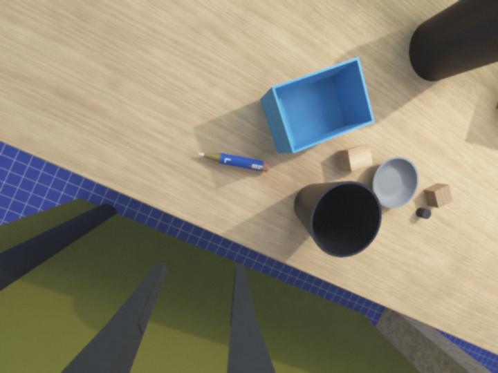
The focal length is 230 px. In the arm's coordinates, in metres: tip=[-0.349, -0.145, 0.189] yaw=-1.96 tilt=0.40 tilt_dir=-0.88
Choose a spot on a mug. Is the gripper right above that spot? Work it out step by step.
Mug: pixel (456, 40)
Spot straight below the gripper: (204, 198)
Offset right in the image ≈ 0.312 m
Offset up in the image ≈ 0.197 m
Image right, in the arm's axes = (cos(yaw), sin(yaw)) = (cos(-1.96), sin(-1.96)) = (-0.379, -0.925)
Image up, in the arm's axes = (-sin(yaw), cos(yaw)) = (0.925, -0.379)
Move = offset right × image right + offset up × image up = 0.312 × (-0.379, -0.925) + 0.197 × (0.925, -0.379) = (0.064, -0.363) m
New position = tip + move = (-0.349, -0.145) + (0.064, -0.363) = (-0.285, -0.508) m
Distance to move = √(0.064² + (-0.363)²) = 0.369 m
Lined up (within 0.02 m)? 0.369 ≥ 0.02, so no
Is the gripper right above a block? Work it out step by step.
Block: pixel (355, 157)
Spot straight below the gripper: (204, 198)
Offset right in the image ≈ 0.213 m
Offset up in the image ≈ 0.054 m
Image right, in the arm's axes = (cos(yaw), sin(yaw)) = (cos(-1.96), sin(-1.96)) = (-0.379, -0.925)
Image up, in the arm's axes = (-sin(yaw), cos(yaw)) = (0.925, -0.379)
Move = offset right × image right + offset up × image up = 0.213 × (-0.379, -0.925) + 0.054 × (0.925, -0.379) = (-0.031, -0.217) m
New position = tip + move = (-0.349, -0.145) + (-0.031, -0.217) = (-0.380, -0.362) m
Distance to move = √((-0.031)² + (-0.217)²) = 0.219 m
Lined up (within 0.02 m)? 0.219 ≥ 0.02, so no
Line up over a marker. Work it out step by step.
Marker: pixel (238, 161)
Spot straight below the gripper: (204, 198)
Offset right in the image ≈ 0.047 m
Offset up in the image ≈ 0.052 m
Image right, in the arm's axes = (cos(yaw), sin(yaw)) = (cos(-1.96), sin(-1.96)) = (-0.379, -0.925)
Image up, in the arm's axes = (-sin(yaw), cos(yaw)) = (0.925, -0.379)
Move = offset right × image right + offset up × image up = 0.047 × (-0.379, -0.925) + 0.052 × (0.925, -0.379) = (0.030, -0.063) m
New position = tip + move = (-0.349, -0.145) + (0.030, -0.063) = (-0.319, -0.208) m
Distance to move = √(0.030² + (-0.063)²) = 0.070 m
Lined up to begin with (within 0.02 m)? 0.070 ≥ 0.02, so no
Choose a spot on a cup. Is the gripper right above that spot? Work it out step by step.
Cup: pixel (339, 216)
Spot straight below the gripper: (204, 198)
Offset right in the image ≈ 0.193 m
Offset up in the image ≈ -0.030 m
Image right, in the arm's axes = (cos(yaw), sin(yaw)) = (cos(-1.96), sin(-1.96)) = (-0.379, -0.925)
Image up, in the arm's axes = (-sin(yaw), cos(yaw)) = (0.925, -0.379)
Move = offset right × image right + offset up × image up = 0.193 × (-0.379, -0.925) + (-0.030) × (0.925, -0.379) = (-0.101, -0.167) m
New position = tip + move = (-0.349, -0.145) + (-0.101, -0.167) = (-0.450, -0.312) m
Distance to move = √((-0.101)² + (-0.167)²) = 0.195 m
Lined up (within 0.02 m)? 0.195 ≥ 0.02, so no
